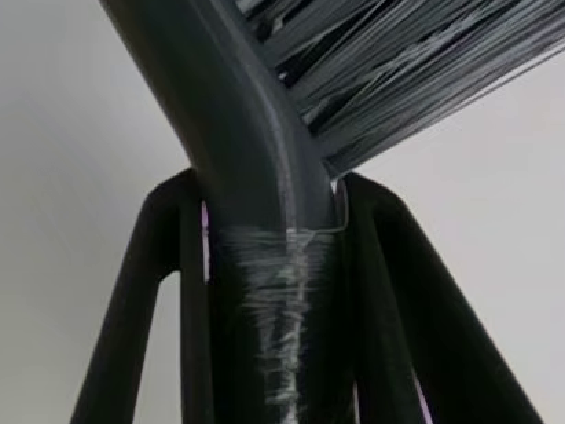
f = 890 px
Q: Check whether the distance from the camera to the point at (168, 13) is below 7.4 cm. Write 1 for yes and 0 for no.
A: 0
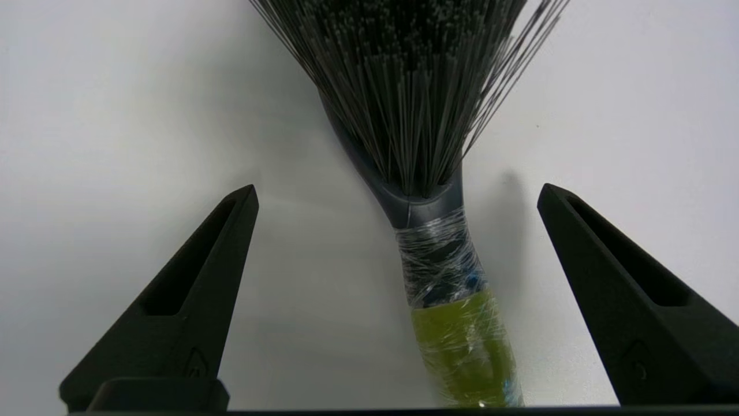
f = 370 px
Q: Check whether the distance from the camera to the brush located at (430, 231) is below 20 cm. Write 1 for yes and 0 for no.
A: 1
